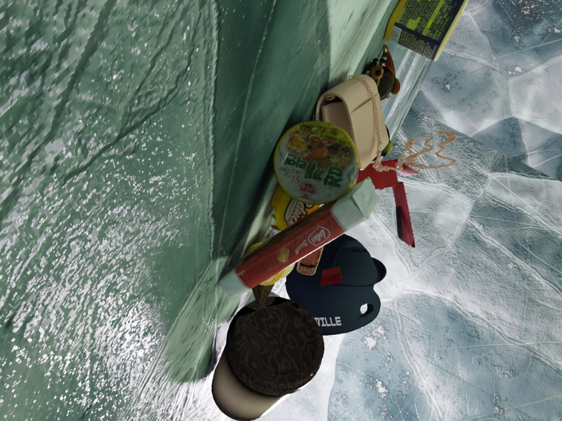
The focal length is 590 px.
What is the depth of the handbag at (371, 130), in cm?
84.0
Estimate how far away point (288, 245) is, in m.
0.721
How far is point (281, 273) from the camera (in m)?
0.836
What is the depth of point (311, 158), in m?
0.681
